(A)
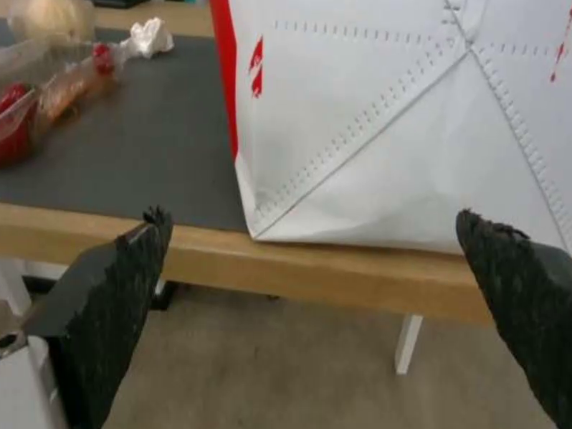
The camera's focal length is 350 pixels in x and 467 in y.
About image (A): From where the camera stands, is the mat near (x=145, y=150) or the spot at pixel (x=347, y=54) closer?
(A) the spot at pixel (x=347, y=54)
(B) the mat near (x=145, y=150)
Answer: (A)
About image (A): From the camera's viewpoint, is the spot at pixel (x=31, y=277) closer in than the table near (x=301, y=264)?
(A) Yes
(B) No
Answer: (B)
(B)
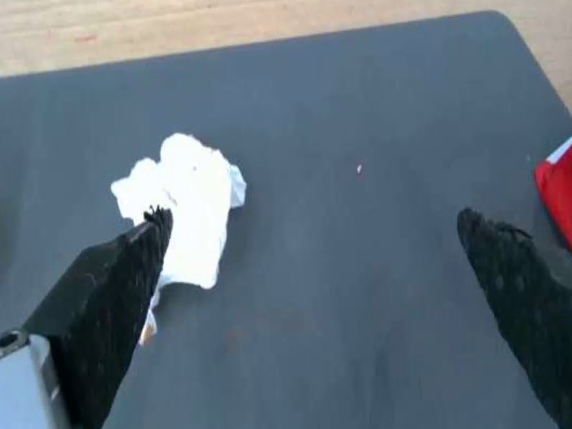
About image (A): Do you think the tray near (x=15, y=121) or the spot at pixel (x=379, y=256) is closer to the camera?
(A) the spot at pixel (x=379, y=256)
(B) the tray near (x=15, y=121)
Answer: (A)
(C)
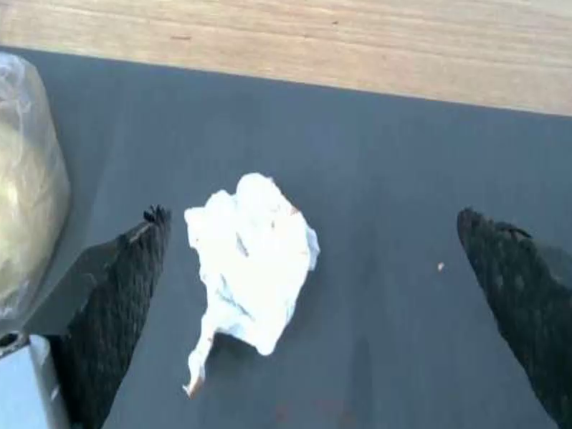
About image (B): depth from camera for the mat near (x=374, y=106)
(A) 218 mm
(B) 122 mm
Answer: (A)
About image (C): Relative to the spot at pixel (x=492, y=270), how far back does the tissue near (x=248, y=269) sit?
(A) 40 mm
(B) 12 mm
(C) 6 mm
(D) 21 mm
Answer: (A)
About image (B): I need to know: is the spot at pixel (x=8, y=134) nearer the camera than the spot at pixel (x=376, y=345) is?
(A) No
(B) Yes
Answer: (A)
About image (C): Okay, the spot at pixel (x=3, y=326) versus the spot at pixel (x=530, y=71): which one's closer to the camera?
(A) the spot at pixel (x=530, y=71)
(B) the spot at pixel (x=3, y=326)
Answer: (B)
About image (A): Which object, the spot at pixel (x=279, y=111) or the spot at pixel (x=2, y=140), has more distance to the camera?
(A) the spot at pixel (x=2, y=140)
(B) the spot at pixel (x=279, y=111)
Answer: (A)
